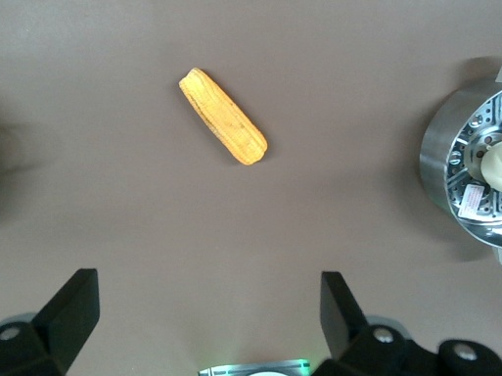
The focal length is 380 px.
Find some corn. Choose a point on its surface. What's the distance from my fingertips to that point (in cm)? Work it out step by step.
Where the fingertips would meet: pixel (213, 280), depth ≈ 16.4 cm
Corn: pixel (210, 102), depth ≈ 50.8 cm
Ahead = object depth − fingertip depth = 50.8 − 16.4 = 34.4 cm
Right of the fingertips ≈ -2.6 cm
Down from the fingertips ≈ -11.4 cm
Distance = √(ahead² + right² + down²) = √(34.4² + (-2.6)² + (-11.4)²) = 36.3 cm
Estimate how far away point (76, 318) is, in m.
0.129
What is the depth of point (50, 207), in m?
0.587
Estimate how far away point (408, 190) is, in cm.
57.8
